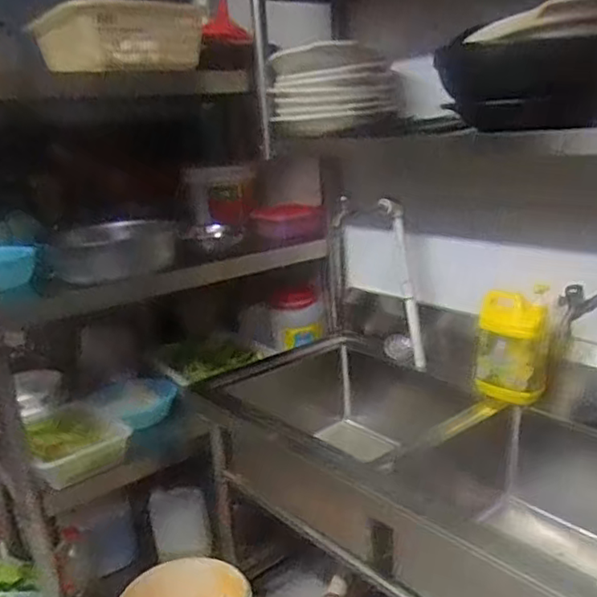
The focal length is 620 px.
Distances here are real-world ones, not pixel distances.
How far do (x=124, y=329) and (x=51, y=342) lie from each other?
228 mm

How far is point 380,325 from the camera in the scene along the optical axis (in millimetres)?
1646

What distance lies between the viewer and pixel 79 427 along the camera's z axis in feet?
5.083

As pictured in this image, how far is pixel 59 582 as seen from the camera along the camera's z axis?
147.5cm

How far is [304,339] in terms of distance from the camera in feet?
5.763

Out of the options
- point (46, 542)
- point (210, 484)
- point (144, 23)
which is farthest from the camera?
point (210, 484)

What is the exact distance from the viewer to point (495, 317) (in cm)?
128.7

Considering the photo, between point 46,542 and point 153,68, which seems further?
point 46,542

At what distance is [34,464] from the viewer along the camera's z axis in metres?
1.300

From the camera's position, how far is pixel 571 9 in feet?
2.833

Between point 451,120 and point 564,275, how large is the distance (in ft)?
1.400

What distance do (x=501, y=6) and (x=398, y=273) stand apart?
61.8 centimetres

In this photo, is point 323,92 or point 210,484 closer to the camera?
point 323,92

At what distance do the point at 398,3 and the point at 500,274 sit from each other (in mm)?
613

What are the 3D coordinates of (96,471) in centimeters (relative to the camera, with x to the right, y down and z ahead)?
(-46.2, 39.6, 140.4)

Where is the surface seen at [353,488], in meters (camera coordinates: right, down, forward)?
(0.094, 0.322, 1.025)

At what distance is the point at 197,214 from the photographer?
5.755ft

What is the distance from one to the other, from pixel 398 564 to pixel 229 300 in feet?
2.896

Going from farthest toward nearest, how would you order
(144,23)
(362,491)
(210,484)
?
(210,484) → (144,23) → (362,491)

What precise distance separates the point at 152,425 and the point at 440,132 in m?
0.930

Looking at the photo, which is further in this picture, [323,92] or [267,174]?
[267,174]

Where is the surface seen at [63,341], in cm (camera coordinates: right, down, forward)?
(-68.8, 12.7, 182.9)

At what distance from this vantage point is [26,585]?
4.932 feet
